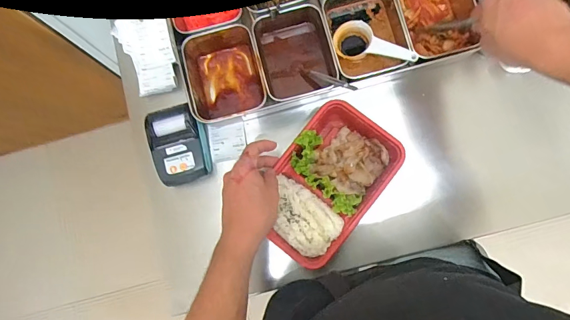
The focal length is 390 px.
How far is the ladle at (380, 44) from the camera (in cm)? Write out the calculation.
Edges: (335, 52), (417, 54)
True span ≈ 11.9 cm
Span in pixels = sqrt((417 - 335)^2 + (54 - 52)^2) = 82 px
Depth = focal length * true span / span in pixels = 390 * 11.9 / 82 = 56.6 cm
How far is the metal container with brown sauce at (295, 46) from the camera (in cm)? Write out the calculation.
Edges: (283, 9), (306, 93)
True span ≈ 13.0 cm
Span in pixels = sqrt((306 - 283)^2 + (93 - 9)^2) = 87 px
Depth = focal length * true span / span in pixels = 390 * 13.0 / 87 = 58.3 cm
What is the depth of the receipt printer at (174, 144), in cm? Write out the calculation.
Edges: (168, 107), (189, 182)
True span ≈ 11.5 cm
Span in pixels = sqrt((189 - 168)^2 + (182 - 107)^2) = 78 px
Depth = focal length * true span / span in pixels = 390 * 11.5 / 78 = 57.5 cm
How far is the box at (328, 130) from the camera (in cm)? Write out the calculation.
Edges: (373, 121), (277, 246)
True span ≈ 22.4 cm
Span in pixels = sqrt((373 - 277)^2 + (246 - 121)^2) = 158 px
Depth = focal length * true span / span in pixels = 390 * 22.4 / 158 = 55.3 cm
